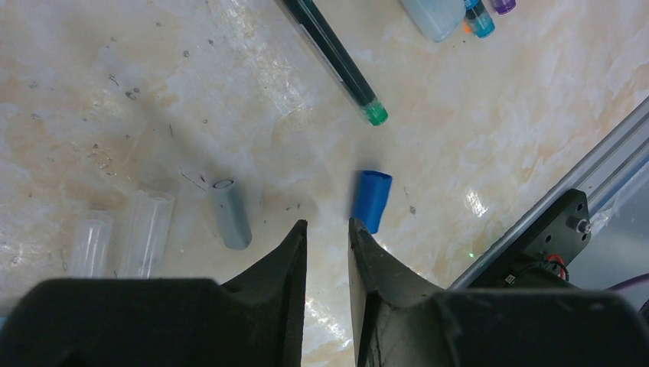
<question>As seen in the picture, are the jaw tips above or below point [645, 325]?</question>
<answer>The jaw tips appear above point [645, 325] in the picture.</answer>
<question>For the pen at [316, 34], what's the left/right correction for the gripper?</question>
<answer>In the left-right direction, the pen at [316, 34] is displaced from the claw by 0.006 m to the left.</answer>
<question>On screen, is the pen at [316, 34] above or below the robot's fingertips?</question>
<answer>The pen at [316, 34] appears above the robot's fingertips in the image.</answer>
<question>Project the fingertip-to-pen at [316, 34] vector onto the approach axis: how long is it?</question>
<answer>The forward offset of the pen at [316, 34] from the gripper's fingertips along the gripper's pointing direction is 0.051 m.</answer>
